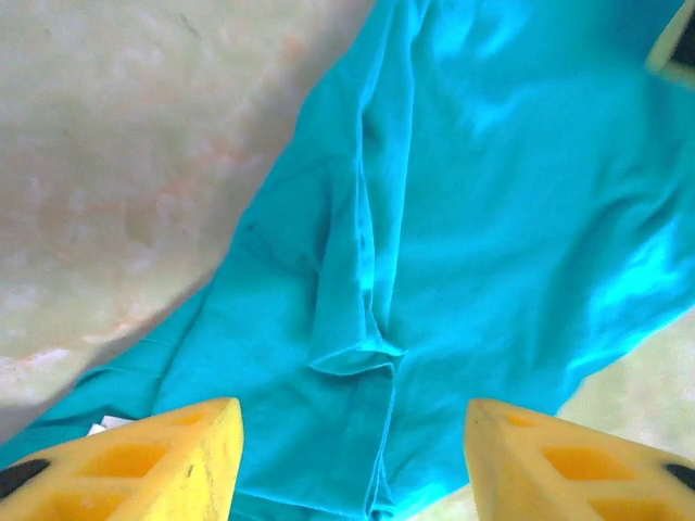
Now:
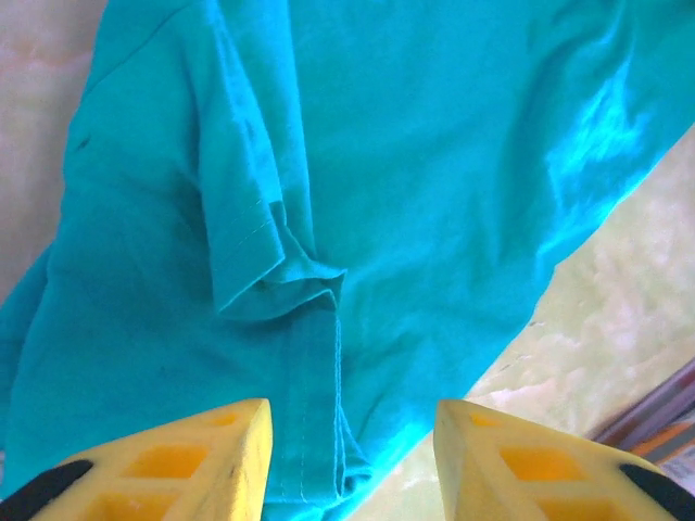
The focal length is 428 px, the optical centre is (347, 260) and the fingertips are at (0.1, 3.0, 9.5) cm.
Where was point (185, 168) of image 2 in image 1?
[313, 259]
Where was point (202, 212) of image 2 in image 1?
[316, 290]
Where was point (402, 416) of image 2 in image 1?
[427, 475]
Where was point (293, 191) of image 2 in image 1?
[382, 282]
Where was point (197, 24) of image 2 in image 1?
[344, 168]
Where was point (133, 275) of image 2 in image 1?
[258, 322]
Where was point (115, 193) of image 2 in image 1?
[261, 264]
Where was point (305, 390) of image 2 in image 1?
[359, 432]
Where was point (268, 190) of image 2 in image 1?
[365, 281]
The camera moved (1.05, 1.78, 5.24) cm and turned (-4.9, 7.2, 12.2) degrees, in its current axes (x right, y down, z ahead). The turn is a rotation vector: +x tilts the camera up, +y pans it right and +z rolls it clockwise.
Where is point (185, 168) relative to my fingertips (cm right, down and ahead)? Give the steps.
Same point in image 1: (313, 259)
Lens distortion: small
With the camera's turn undone = (313, 259) rotated by (4.9, -7.2, -12.2) degrees = (255, 235)
Disparity in x = 255 − 185 = 70 px
Pixels from centre = 255 − 347 = -92 px
Depth = (focal length × move right − pixels from centre × move ahead) ÷ disparity = (428 × 1.05 − (-92) × 5.24) ÷ 70 = (449.4 − (-482.08)) ÷ 70 = 931.48 ÷ 70 = 13.3 cm
Right of the camera = (x − centre x) × depth ÷ focal length = (185 − 347) × 13.3 ÷ 428 = -5.0 cm
Down from the camera = (y − centre y) × depth ÷ focal length = (168 − 260) × 13.3 ÷ 428 = -2.9 cm
From the fingertips = (right, down, depth) − fingertips = (-5.0, -2.9, 13.3) − (0.1, 3.0, 9.5) = (-5.1, -5.9, 3.8) cm
If I closed now, would that point be between the fingertips? no
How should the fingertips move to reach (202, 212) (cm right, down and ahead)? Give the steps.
Same point in image 1: (316, 290)
Lens distortion: small
With the camera's turn undone = (316, 290) rotated by (4.9, -7.2, -12.2) degrees = (265, 265)
Disparity in x = 265 − 202 = 63 px
Pixels from centre = 265 − 347 = -82 px
Depth = (focal length × move right − pixels from centre × move ahead) ÷ disparity = (428 × 1.05 − (-82) × 5.24) ÷ 63 = (449.4 − (-429.68)) ÷ 63 = 879.08 ÷ 63 = 14.0 cm
Right of the camera = (x − centre x) × depth ÷ focal length = (202 − 347) × 14.0 ÷ 428 = -4.7 cm
Down from the camera = (y − centre y) × depth ÷ focal length = (212 − 260) × 14.0 ÷ 428 = -1.6 cm
From the fingertips = (right, down, depth) − fingertips = (-4.7, -1.6, 14.0) − (0.1, 3.0, 9.5) = (-4.8, -4.6, 4.5) cm
If I closed now, would that point be between the fingertips? no
